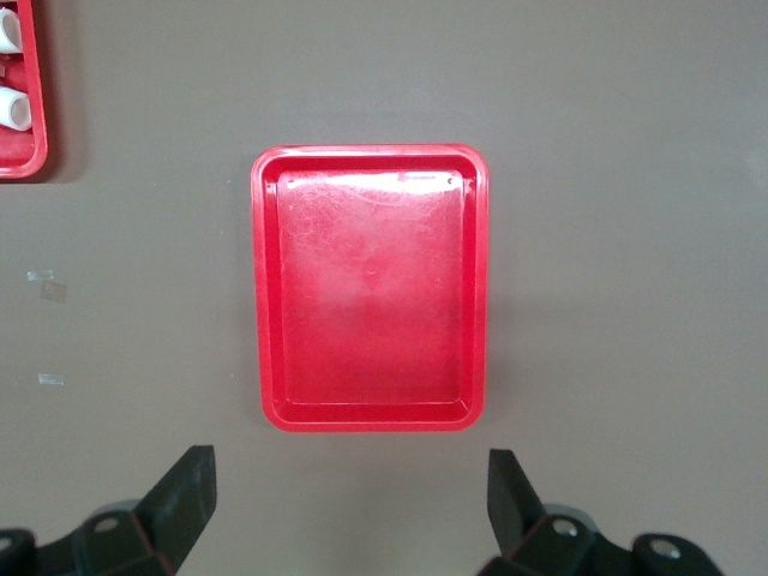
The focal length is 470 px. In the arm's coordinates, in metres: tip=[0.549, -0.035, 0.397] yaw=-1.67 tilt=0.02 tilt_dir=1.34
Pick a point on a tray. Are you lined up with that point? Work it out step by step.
Tray: pixel (262, 286)
Where the gripper would land: (380, 302)
Error right in the picture ≈ -0.134 m
Error up in the picture ≈ 0.024 m
Picture right, in the arm's axes = (cos(yaw), sin(yaw)) = (cos(-1.67), sin(-1.67)) = (-0.099, -0.995)
Picture up, in the arm's axes = (-sin(yaw), cos(yaw)) = (0.995, -0.099)
Move = error right × picture right + error up × picture up = -0.134 × (-0.099, -0.995) + 0.024 × (0.995, -0.099) = (0.037, 0.131) m
New position = tip + move = (0.549, -0.035) + (0.037, 0.131) = (0.586, 0.096) m
Length of the move = √(0.037² + 0.131²) = 0.136 m
Lined up (within 0.02 m)? 0.136 ≥ 0.02, so no
